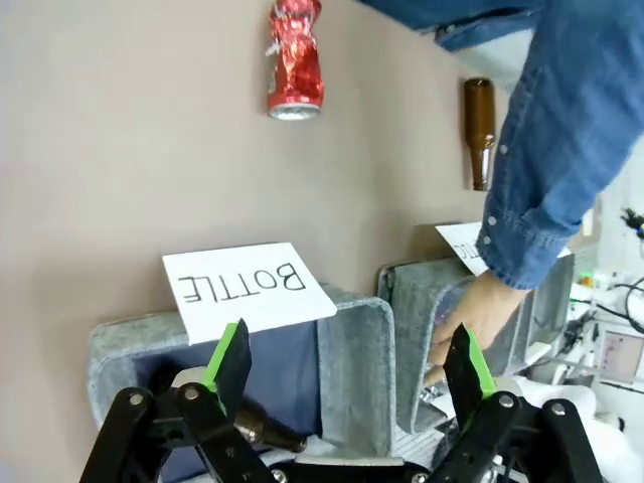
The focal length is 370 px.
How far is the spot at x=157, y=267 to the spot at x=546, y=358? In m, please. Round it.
2.07m.

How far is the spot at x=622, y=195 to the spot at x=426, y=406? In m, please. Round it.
3.02m.

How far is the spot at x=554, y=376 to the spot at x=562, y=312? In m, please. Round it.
1.18m.

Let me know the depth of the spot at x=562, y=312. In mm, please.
792mm.

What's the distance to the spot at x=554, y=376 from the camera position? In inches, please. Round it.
64in.

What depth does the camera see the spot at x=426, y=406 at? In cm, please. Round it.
51cm.

